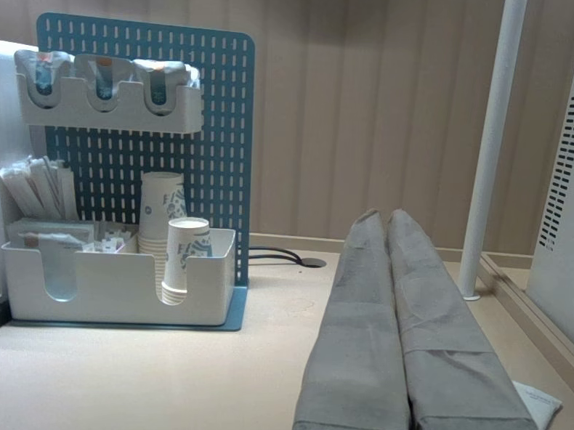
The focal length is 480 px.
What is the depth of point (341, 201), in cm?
101.2
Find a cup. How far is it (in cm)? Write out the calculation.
Pixel: (190, 234)
Opposite edges: (166, 252), (209, 256)
Apparent span = sqrt((209 - 166)^2 + (256 - 252)^2) = 43 px
Actual span ≈ 5.4 cm
Depth = focal length * actual span / apparent span = 480 * 5.4 / 43 = 60.3 cm
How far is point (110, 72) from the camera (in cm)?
58.2
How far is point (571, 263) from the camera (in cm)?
69.1
